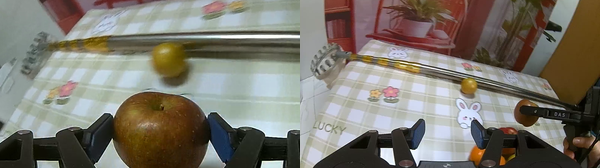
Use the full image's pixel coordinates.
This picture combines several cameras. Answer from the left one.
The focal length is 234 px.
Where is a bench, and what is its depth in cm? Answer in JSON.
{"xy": [280, 95], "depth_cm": 22.6}
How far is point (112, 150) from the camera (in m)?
0.27
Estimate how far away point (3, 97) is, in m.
0.98
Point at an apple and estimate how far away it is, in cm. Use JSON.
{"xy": [161, 133], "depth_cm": 11.1}
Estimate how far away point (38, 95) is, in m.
0.44
